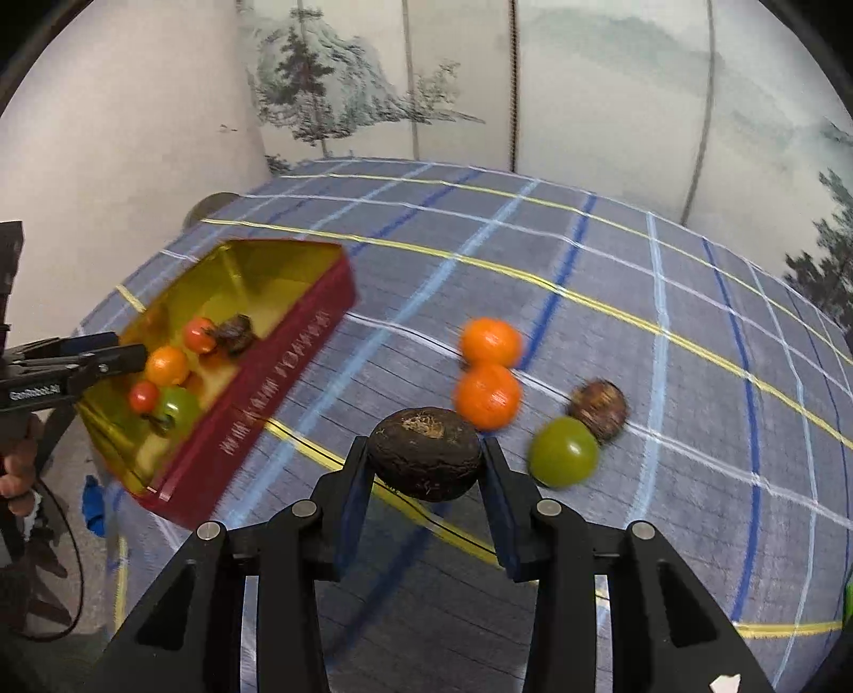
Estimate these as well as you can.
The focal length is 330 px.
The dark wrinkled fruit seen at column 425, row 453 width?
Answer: 3.6 cm.
